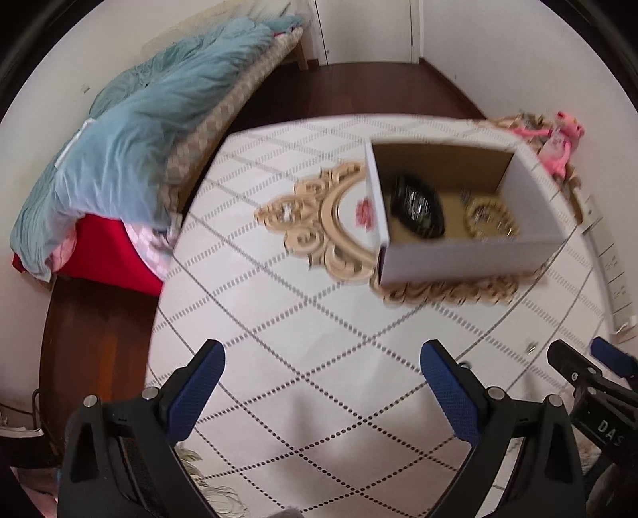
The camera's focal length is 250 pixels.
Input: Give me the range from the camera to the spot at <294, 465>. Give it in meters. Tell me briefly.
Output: About 0.156 meters.
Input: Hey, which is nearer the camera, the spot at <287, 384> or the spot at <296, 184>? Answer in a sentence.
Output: The spot at <287, 384> sits closer.
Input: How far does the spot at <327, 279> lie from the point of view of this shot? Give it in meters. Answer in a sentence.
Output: The depth is 0.227 meters.
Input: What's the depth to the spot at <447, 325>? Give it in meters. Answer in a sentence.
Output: I'd say 0.190 meters.
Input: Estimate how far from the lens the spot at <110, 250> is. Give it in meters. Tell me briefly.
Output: 0.400 meters.
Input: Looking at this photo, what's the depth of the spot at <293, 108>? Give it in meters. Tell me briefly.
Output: Around 1.247 meters.
